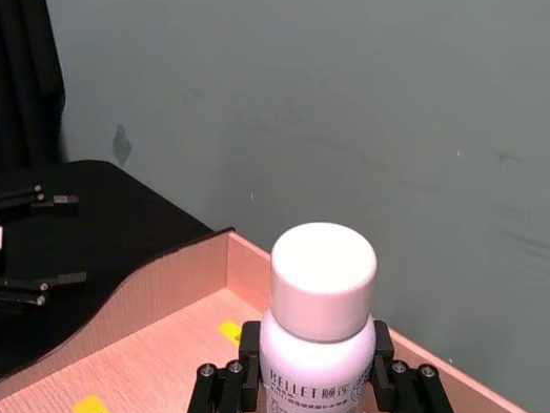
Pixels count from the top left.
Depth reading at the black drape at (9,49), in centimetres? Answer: About 78.7 cm
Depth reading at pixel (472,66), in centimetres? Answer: About 31.3 cm
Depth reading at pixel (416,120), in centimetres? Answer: About 35.6 cm
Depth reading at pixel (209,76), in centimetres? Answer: About 53.4 cm
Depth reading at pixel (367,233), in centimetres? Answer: About 42.5 cm
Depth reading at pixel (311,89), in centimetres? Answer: About 42.8 cm
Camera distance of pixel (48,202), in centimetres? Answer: About 34.0 cm
